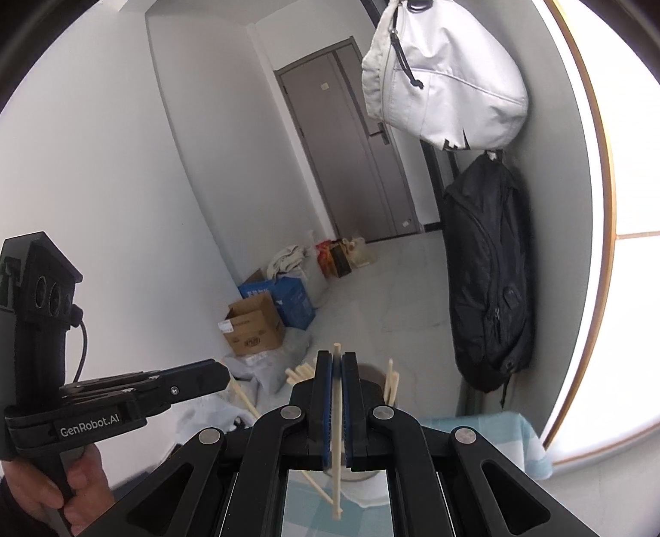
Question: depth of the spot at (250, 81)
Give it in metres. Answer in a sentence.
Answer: The spot at (250, 81) sits 1.82 meters from the camera.

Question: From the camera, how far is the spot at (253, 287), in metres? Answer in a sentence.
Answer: The spot at (253, 287) appears at a camera distance of 1.40 meters.

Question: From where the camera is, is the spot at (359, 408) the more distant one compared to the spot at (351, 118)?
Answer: No.

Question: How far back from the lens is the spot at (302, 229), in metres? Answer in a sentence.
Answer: Looking through the camera, the spot at (302, 229) is about 2.25 meters away.

